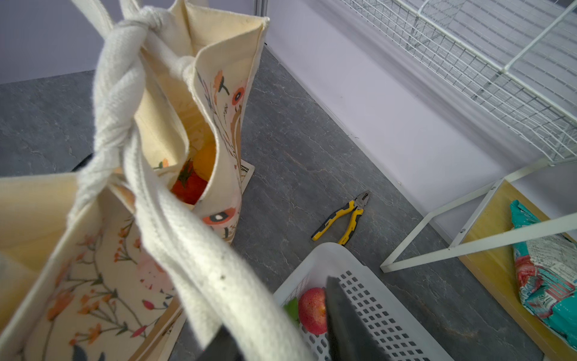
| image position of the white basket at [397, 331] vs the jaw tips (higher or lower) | lower |
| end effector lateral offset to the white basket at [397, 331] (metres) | 0.139 to the right |
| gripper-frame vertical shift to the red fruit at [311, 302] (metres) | 0.192 down |
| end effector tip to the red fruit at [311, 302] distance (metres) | 0.226 |
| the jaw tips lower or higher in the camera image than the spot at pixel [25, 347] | higher |
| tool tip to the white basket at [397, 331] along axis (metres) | 0.084 |
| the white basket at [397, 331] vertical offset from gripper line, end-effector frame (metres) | 0.200 down |
